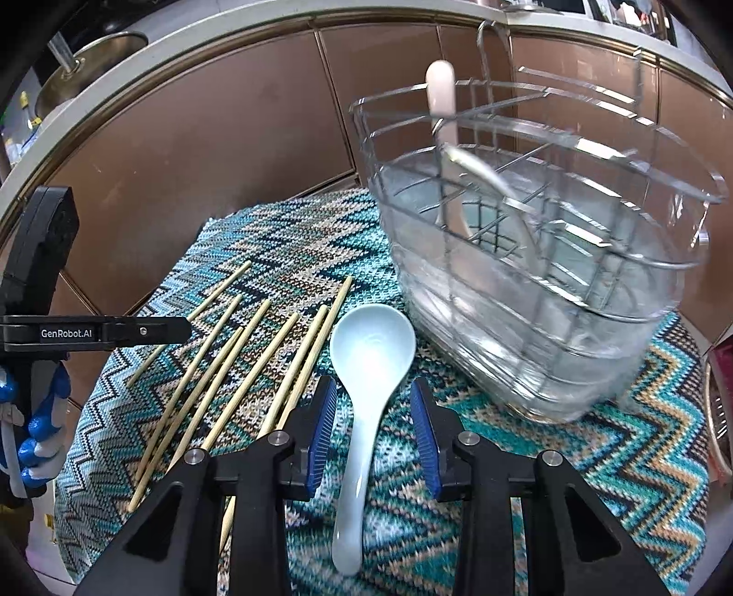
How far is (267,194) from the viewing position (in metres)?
0.43

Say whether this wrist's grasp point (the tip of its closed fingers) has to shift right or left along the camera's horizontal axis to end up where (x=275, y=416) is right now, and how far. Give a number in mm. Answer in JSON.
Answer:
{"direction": "left", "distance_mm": 60}

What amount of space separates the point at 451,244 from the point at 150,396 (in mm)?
265

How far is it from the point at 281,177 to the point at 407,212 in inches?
16.39

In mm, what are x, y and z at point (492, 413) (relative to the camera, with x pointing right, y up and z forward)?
(62, -53, 132)

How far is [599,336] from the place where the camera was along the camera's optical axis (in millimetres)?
63

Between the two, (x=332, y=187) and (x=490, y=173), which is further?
(x=332, y=187)

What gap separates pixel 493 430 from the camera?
0.12m

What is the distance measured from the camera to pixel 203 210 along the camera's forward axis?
0.38m

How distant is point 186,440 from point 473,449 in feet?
0.61

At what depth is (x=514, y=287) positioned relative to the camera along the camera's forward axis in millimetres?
78

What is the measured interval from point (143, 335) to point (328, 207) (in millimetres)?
234

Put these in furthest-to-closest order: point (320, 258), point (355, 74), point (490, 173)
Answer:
point (355, 74) → point (320, 258) → point (490, 173)

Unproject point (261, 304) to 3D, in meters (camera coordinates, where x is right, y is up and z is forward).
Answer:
(-0.095, 0.007, 0.228)

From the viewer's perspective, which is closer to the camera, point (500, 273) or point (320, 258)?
point (500, 273)

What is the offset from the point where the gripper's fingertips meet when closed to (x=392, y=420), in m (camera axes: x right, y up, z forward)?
(0.009, -0.021, 0.013)

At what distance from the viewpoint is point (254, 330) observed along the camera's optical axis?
20.9 cm

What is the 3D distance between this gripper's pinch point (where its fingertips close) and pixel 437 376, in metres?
0.04

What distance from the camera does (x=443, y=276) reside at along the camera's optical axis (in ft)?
0.35

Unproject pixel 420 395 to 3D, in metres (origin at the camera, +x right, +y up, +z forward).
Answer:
(0.018, -0.031, 0.101)

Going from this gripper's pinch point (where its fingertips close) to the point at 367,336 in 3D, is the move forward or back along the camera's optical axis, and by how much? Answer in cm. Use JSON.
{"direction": "forward", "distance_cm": 3.3}

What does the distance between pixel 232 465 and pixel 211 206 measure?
44.4 centimetres

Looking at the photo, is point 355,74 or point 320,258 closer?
point 320,258

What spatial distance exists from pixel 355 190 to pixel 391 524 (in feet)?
1.06

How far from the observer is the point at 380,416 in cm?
14.0

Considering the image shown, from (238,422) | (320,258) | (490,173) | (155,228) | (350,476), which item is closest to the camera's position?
(490,173)

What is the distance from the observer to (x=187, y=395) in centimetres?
18.1
